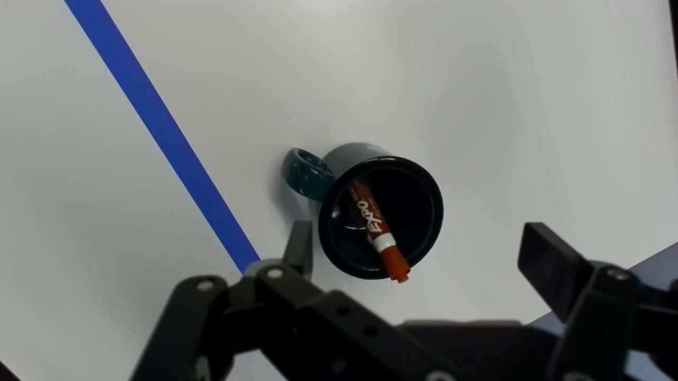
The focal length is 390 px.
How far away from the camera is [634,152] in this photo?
0.445 m

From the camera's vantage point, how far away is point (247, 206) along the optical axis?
380 millimetres

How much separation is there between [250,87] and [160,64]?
0.249 feet

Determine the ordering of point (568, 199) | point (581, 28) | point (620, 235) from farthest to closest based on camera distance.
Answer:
point (620, 235), point (568, 199), point (581, 28)

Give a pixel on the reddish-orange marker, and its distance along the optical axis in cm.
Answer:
(373,220), 32.1 cm

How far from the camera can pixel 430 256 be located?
435 millimetres

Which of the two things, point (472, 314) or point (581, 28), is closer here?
point (581, 28)

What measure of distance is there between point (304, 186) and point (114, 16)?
0.678ft

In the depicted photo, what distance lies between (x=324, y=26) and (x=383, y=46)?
57mm

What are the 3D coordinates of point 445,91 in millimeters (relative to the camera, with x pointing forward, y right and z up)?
(383, 102, 100)

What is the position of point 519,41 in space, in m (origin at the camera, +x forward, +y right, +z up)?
(0.382, 0.175, 0.148)

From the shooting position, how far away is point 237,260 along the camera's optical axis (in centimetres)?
39.4

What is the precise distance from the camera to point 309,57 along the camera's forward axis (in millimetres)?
350

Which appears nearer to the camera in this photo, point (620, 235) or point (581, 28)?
point (581, 28)

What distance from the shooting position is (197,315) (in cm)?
9.5

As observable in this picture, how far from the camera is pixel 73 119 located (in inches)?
13.01

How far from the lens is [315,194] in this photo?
30.0cm

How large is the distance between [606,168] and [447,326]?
44.9 centimetres
